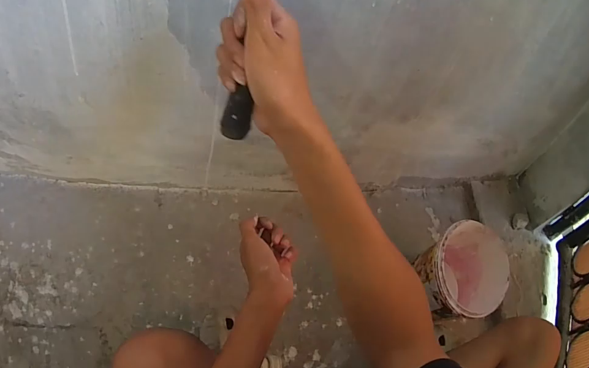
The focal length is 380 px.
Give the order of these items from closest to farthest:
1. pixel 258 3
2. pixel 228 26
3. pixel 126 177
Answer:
pixel 258 3, pixel 228 26, pixel 126 177

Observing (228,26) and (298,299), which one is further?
(298,299)

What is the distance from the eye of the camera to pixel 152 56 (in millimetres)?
408

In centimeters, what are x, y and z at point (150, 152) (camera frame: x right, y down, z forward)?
(-23.2, -4.8, 58.2)

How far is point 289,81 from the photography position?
0.281 metres

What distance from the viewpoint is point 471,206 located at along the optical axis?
81.7cm

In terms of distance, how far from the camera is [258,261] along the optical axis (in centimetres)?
44.6

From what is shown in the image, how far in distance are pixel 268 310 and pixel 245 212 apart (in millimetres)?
296

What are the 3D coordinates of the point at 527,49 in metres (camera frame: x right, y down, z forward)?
(0.377, -0.185, 0.484)

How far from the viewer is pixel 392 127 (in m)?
0.612

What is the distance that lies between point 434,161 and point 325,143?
0.502 metres

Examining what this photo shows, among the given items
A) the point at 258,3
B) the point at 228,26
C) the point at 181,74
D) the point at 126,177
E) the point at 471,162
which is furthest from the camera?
the point at 471,162

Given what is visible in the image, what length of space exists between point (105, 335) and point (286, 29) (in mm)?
553

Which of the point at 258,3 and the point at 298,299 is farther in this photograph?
the point at 298,299

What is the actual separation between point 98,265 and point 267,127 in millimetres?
456

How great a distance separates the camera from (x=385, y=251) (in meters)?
0.328

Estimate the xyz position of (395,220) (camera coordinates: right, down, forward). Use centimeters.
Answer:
(21.4, 7.9, 78.1)

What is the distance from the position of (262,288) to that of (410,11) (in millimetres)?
367

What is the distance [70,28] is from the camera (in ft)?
1.130

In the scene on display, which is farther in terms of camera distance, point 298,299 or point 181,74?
point 298,299

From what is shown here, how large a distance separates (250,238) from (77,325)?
35.8cm

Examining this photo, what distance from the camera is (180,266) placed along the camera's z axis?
0.625 m

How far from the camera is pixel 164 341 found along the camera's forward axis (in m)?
0.405
